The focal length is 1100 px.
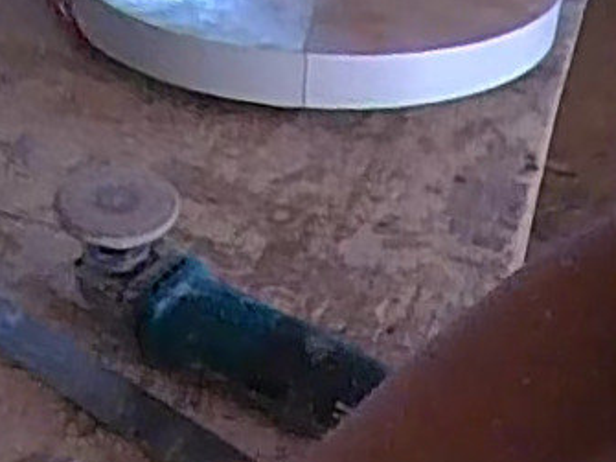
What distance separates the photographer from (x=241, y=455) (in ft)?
2.308

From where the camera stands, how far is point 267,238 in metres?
0.882

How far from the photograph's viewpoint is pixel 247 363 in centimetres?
72.5

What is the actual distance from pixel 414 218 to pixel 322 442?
0.908ft

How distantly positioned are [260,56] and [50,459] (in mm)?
389

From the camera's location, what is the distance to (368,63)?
3.091 ft

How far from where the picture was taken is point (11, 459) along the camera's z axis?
689mm

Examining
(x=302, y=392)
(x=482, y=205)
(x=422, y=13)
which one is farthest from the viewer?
(x=422, y=13)

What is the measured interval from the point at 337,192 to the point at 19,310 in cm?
27.7

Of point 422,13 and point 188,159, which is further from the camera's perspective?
point 422,13

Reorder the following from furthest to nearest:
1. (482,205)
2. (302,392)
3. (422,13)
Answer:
1. (422,13)
2. (482,205)
3. (302,392)

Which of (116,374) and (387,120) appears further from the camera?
(387,120)

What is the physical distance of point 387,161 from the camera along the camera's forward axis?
37.82 inches

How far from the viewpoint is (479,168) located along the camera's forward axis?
3.194ft

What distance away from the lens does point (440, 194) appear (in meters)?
0.939

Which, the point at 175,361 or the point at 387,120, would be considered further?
the point at 387,120

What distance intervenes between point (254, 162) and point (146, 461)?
326 millimetres

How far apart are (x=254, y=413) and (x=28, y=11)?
1.542ft

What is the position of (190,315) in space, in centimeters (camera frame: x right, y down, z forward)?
(-7.7, 5.7, 73.6)

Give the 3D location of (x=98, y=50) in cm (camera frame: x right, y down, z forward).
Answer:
(-18.0, -15.4, 99.3)

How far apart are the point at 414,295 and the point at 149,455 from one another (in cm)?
24.1

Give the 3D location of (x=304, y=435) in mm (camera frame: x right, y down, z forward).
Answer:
(-2, 131, 701)

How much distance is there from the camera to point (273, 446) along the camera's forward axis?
69.9cm
